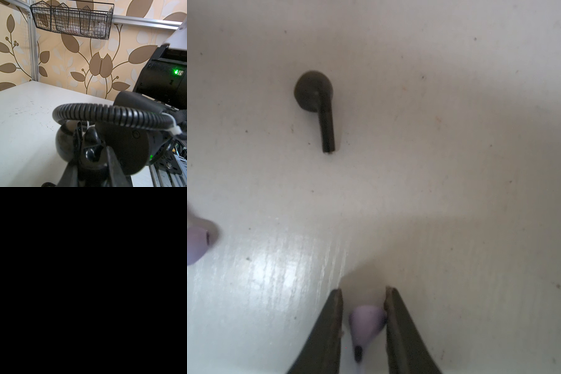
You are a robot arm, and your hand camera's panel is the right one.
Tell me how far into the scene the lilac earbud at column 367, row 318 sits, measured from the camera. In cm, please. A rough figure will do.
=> ~9 cm
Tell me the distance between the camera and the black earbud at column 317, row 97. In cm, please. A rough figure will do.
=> ~8 cm
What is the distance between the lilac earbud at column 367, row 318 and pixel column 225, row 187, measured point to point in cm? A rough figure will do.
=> ~8 cm
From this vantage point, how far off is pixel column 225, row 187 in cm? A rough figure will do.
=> ~9 cm
